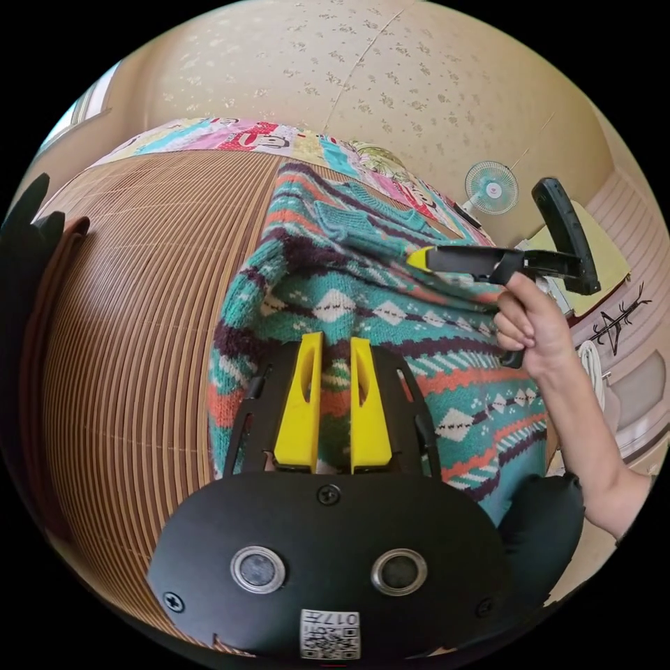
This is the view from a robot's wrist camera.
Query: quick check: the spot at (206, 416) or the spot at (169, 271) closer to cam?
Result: The spot at (206, 416).
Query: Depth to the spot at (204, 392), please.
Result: 139 mm.
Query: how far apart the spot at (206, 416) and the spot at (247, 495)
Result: 119 mm.
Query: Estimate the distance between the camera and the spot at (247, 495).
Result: 44 mm.
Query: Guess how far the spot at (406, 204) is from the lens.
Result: 628 mm.
